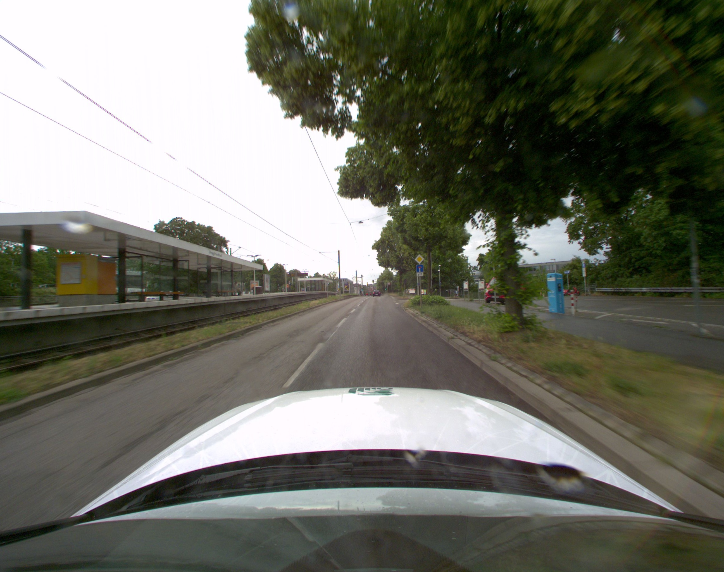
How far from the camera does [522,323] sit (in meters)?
6.69

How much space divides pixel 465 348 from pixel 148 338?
909 cm

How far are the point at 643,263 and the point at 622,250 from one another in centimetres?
239

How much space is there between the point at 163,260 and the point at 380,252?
2731 cm

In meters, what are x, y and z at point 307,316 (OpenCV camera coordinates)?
(-3.31, 1.75, 14.96)

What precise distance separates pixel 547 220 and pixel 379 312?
9.19 meters

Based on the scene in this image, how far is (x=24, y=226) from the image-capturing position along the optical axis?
28.7 feet

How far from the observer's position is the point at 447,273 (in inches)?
2263

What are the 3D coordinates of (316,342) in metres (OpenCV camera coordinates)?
(-1.37, 1.56, 7.40)

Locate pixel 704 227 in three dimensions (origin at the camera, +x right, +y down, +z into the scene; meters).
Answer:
(22.21, -3.72, 17.82)

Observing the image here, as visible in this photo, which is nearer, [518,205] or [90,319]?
[518,205]

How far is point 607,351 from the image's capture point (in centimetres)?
515

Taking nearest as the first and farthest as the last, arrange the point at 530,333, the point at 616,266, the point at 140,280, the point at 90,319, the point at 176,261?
the point at 530,333 < the point at 90,319 < the point at 140,280 < the point at 176,261 < the point at 616,266

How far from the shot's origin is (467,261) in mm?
66426

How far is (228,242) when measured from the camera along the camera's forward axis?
5488cm

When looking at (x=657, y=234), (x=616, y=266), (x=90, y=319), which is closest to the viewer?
(x=90, y=319)

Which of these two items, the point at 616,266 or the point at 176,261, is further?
the point at 616,266

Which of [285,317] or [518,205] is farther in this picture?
[285,317]

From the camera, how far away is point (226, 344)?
7.66m

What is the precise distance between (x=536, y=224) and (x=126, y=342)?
564 inches

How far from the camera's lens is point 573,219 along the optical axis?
27.1 feet

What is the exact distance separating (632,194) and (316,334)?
9520mm

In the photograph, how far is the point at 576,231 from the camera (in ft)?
83.9
